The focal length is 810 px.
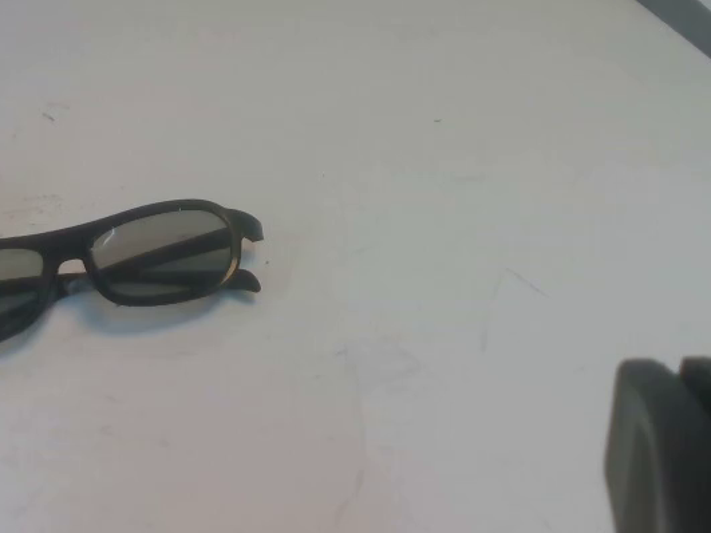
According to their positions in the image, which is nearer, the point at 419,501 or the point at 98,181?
the point at 419,501

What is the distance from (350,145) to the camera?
0.458 m

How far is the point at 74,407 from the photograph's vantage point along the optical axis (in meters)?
0.331

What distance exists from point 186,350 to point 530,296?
153 millimetres

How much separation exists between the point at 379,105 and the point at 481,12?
5.18 inches

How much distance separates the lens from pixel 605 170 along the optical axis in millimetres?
422

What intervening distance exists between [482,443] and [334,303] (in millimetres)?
97

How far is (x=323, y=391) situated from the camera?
0.328 metres

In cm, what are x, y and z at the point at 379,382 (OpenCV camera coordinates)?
(1.0, 4.7, 33.0)

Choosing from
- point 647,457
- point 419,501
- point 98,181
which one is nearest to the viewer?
point 647,457

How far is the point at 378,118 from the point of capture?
1.559 ft

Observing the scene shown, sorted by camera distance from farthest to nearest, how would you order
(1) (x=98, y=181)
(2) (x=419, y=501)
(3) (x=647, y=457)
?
(1) (x=98, y=181) → (2) (x=419, y=501) → (3) (x=647, y=457)

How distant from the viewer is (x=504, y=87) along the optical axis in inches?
19.27

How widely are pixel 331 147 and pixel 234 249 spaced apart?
114 millimetres

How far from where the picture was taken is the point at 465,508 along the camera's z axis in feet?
0.938

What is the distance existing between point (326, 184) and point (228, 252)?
0.086 m

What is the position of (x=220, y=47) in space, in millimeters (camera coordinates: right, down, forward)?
(-91, -148, 554)

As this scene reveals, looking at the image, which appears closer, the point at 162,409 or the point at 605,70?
the point at 162,409

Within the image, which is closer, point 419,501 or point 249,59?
point 419,501

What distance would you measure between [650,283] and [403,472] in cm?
14.7

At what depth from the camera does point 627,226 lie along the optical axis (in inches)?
15.36

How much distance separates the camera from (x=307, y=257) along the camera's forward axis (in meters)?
0.390

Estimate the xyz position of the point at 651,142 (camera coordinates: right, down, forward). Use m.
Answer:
(0.159, -0.067, 0.439)
